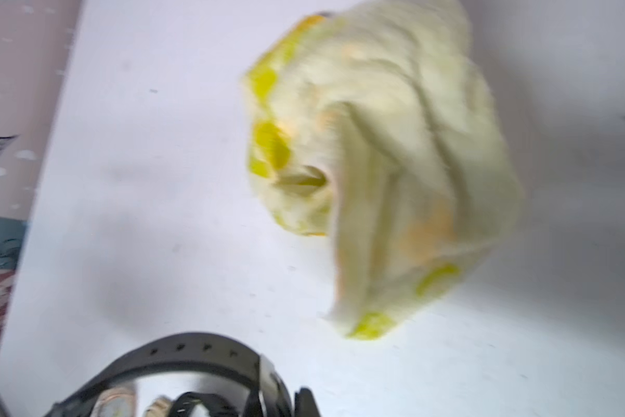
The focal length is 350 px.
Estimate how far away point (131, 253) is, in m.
0.38
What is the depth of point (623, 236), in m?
0.15
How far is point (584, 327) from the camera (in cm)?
14.9
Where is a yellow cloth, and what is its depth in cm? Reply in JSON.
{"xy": [381, 166], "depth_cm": 17.1}
